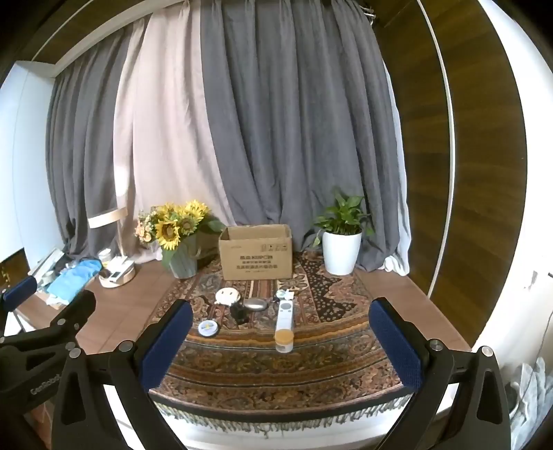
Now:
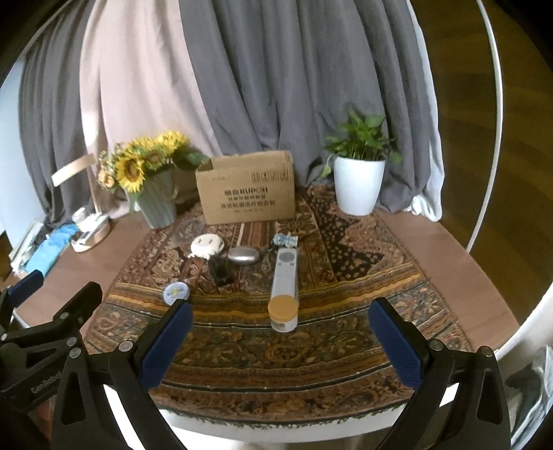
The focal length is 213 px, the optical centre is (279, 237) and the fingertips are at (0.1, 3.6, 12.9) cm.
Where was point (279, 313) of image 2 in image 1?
[282, 339]
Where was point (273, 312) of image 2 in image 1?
[277, 338]
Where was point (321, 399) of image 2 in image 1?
[308, 390]
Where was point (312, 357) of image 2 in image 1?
[303, 366]
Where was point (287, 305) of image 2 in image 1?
[287, 335]
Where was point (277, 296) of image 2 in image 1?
[280, 330]
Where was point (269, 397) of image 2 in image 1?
[275, 389]
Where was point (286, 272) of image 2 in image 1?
[285, 316]
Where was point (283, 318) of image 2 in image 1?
[284, 342]
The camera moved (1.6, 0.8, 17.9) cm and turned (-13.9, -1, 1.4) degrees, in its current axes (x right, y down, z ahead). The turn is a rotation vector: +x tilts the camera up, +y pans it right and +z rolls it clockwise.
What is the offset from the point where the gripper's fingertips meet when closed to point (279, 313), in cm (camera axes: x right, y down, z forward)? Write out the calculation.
In image 1: (282, 339)
Lens distortion: too large to triangulate
Depth by eye ≈ 26.4 cm
Right of the camera ≈ 0.0 cm
Down from the camera ≈ 9.7 cm
Offset = (right, down, depth) - fingertips = (0.0, 9.7, 26.4) - (0.1, 3.6, 12.9) = (-0.1, 6.1, 13.5) cm
If I closed now, would that point be between the fingertips? no
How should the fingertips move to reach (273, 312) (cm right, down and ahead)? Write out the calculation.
In image 1: (277, 338)
Lens distortion: too large to triangulate
Depth by eye ≈ 26.6 cm
Right of the camera ≈ -0.9 cm
Down from the camera ≈ 9.7 cm
Offset = (right, down, depth) - fingertips = (-0.9, 9.7, 26.6) - (0.1, 3.6, 12.9) = (-1.0, 6.1, 13.7) cm
If I closed now, would that point be between the fingertips? no
